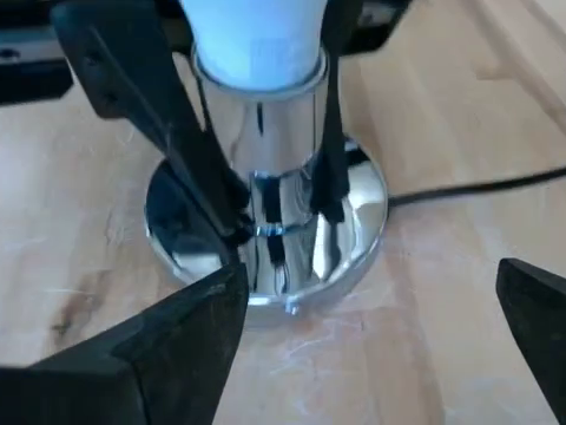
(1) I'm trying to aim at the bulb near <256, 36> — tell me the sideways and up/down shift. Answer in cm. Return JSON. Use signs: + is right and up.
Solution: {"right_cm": -3.1, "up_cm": 6.3}
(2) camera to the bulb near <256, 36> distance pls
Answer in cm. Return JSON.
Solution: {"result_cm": 9.1}
